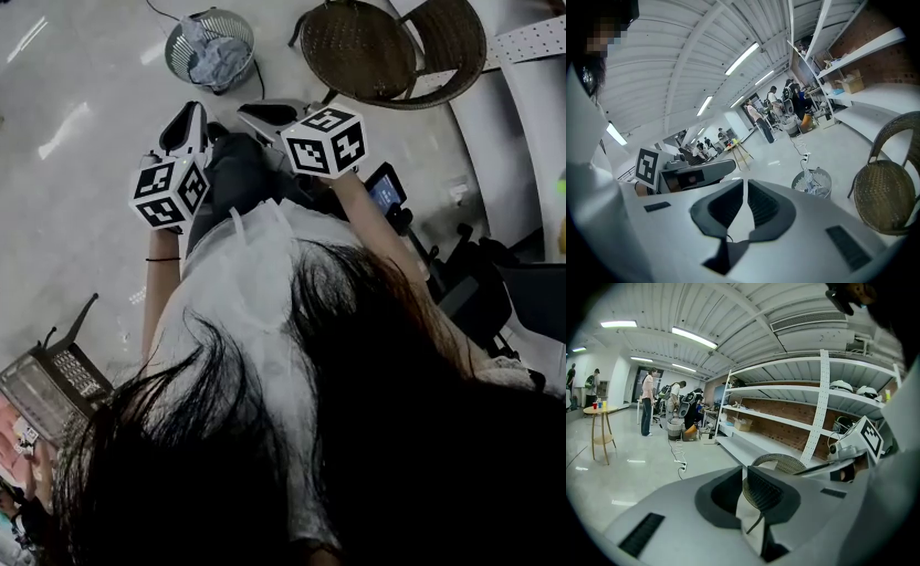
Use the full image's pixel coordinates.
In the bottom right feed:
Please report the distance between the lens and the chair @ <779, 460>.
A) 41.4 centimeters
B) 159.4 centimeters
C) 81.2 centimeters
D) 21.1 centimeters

C)

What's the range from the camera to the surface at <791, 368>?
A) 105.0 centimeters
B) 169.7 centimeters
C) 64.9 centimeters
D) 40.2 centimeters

A)

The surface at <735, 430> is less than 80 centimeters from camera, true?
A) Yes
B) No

B)

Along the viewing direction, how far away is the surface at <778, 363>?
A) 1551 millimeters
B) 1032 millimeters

B)

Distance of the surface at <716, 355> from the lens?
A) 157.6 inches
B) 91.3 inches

B)

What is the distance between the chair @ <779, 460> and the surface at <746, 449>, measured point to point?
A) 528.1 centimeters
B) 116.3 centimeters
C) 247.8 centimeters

B)

